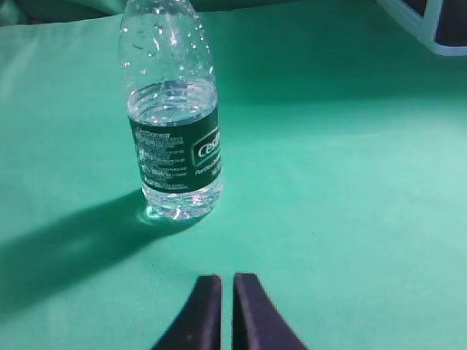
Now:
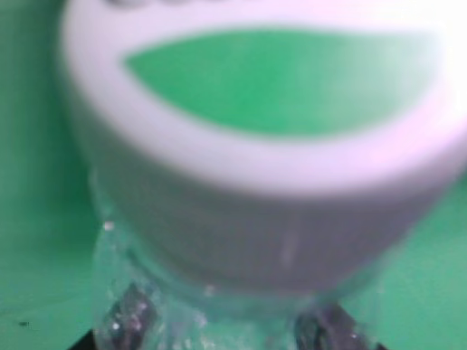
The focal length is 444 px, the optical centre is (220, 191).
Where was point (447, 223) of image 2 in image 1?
out of view
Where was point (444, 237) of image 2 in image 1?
out of view
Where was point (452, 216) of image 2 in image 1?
out of view
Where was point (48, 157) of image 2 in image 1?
hidden
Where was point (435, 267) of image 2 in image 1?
out of view
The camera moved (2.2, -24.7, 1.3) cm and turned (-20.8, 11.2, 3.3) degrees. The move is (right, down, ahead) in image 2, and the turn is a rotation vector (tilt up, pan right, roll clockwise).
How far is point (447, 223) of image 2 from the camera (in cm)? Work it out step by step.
Same point in image 1: out of view, so can't triangulate
Estimated depth ≈ 38.2 cm
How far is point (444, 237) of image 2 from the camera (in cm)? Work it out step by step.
Same point in image 1: out of view, so can't triangulate
Estimated depth ≈ 37.6 cm
